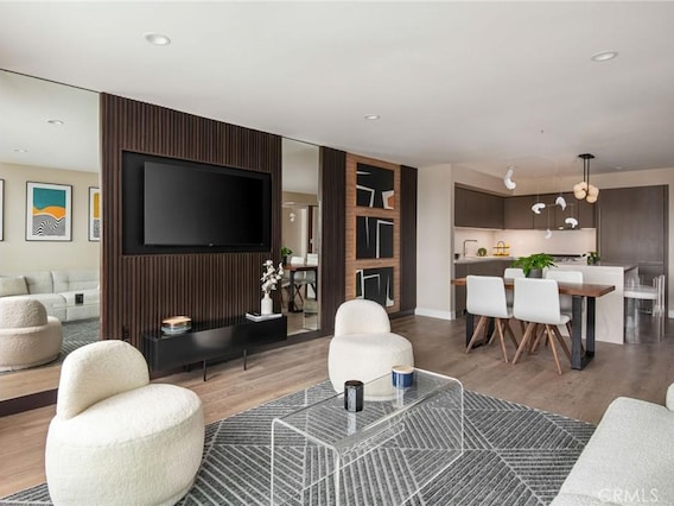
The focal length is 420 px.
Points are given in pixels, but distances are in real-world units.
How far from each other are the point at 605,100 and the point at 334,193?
310cm

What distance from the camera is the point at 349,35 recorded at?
2.47m

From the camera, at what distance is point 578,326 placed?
410cm

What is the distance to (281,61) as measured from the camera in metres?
2.82

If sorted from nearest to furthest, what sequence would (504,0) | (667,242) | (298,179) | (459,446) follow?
1. (504,0)
2. (459,446)
3. (298,179)
4. (667,242)

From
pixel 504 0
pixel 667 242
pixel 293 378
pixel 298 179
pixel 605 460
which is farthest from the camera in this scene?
pixel 667 242

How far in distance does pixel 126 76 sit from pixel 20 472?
2.64m

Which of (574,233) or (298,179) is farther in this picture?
(574,233)

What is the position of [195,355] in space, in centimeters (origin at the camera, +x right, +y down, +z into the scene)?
(-124, 90, 359)

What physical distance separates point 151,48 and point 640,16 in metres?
2.82

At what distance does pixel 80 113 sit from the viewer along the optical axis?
3.36 metres

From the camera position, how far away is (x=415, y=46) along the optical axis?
2619mm

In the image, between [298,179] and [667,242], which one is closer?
[298,179]

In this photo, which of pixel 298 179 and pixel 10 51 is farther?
pixel 298 179

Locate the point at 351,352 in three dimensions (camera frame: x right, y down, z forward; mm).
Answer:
(112, 765, 3212)

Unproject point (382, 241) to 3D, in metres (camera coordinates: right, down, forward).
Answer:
(0.70, -0.17, 6.46)

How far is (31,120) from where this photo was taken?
10.4 feet

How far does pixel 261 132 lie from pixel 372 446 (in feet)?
11.2

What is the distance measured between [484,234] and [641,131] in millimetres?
4268

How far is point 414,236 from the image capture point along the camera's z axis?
23.3 feet

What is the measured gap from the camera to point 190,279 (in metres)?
4.00

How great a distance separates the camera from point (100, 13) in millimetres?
2183

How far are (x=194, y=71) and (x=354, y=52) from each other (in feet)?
3.87
